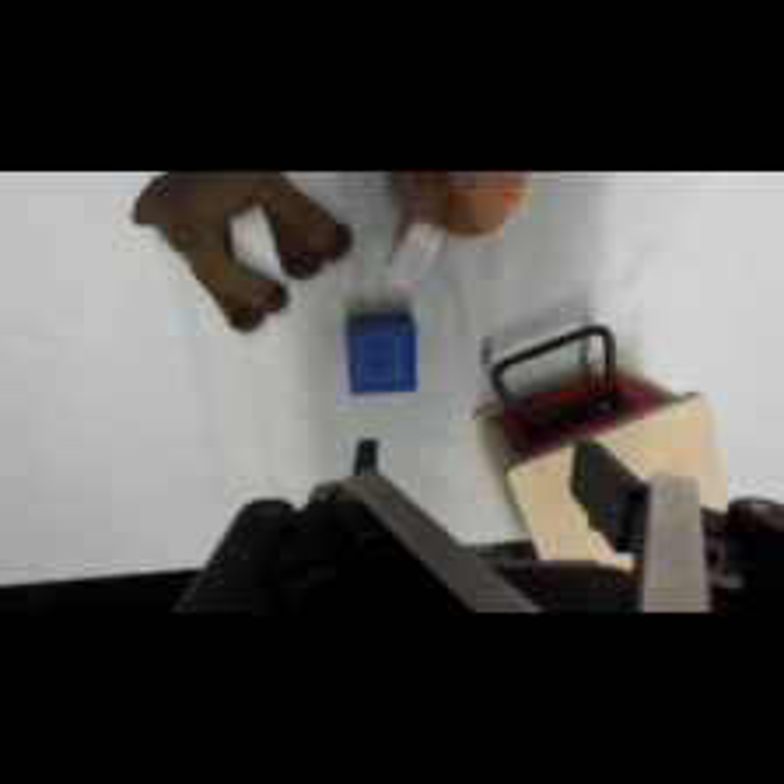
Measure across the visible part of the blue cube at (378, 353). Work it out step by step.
True size ≈ 5.4 cm
Edge pixels: (348, 353), (414, 353)
Size in pixels = 414 − 348 = 66 px
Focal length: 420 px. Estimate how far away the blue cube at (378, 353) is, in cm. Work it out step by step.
Distance = focal length × true size ÷ size in pixels = 420 × 5.4 ÷ 66 = 34.4 cm
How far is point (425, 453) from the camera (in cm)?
43.6
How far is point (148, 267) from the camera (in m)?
0.352
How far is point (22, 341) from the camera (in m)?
0.368
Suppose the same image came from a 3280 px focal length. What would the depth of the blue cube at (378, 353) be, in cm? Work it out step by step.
Distance = focal length × true size ÷ size in pixels = 3280 × 5.4 ÷ 66 = 268.4 cm
